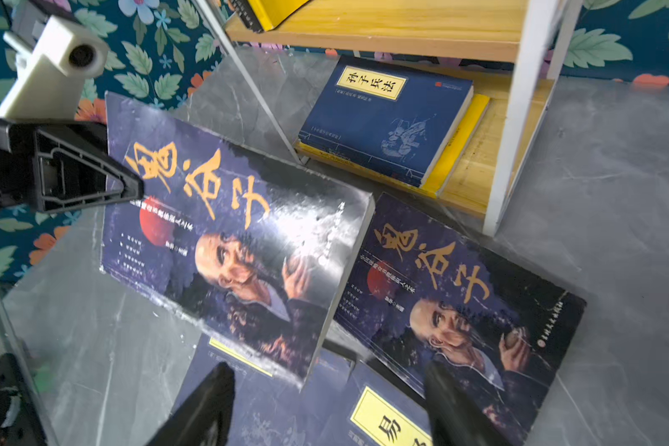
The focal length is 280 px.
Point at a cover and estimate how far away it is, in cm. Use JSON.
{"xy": [441, 301], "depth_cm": 27.9}
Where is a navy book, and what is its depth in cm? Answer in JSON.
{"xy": [385, 115], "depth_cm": 35.1}
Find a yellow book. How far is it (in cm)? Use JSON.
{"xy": [450, 157], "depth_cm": 32.1}
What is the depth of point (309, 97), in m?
0.551
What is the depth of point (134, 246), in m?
0.250
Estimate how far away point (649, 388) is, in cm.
22.0
